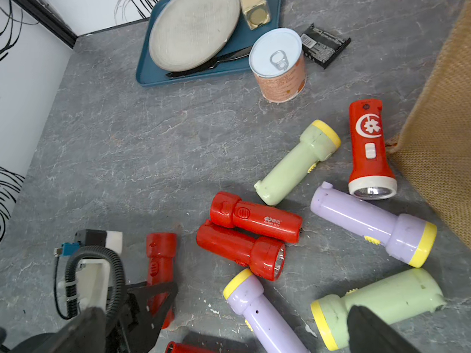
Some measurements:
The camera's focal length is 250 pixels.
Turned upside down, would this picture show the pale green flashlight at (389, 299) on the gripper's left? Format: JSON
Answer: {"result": "yes"}
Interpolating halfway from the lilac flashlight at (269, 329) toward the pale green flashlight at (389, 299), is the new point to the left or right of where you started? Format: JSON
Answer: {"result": "right"}
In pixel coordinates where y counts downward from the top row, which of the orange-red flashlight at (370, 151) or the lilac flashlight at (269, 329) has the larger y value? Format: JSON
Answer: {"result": "the lilac flashlight"}
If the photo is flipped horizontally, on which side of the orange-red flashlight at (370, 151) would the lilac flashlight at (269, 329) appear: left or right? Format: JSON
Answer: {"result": "right"}
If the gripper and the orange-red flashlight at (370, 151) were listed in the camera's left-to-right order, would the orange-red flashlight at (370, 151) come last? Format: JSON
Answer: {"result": "yes"}
